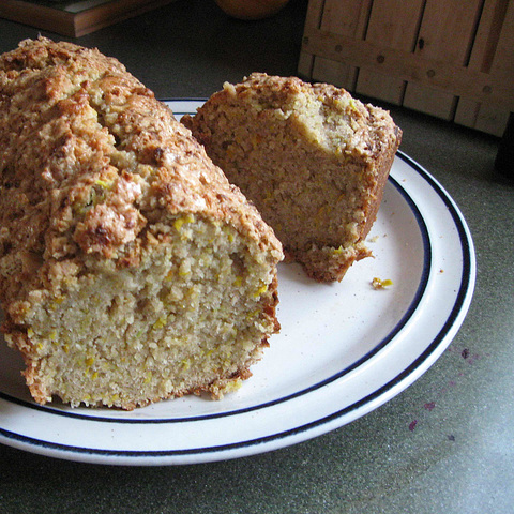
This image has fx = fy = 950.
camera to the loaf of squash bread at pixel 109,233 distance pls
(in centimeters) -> 37.1 cm
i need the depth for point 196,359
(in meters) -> 0.421 m
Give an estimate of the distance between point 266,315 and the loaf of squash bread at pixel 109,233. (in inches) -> 3.4 in
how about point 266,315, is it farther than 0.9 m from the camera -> Nope
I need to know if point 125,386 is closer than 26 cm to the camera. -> Nope
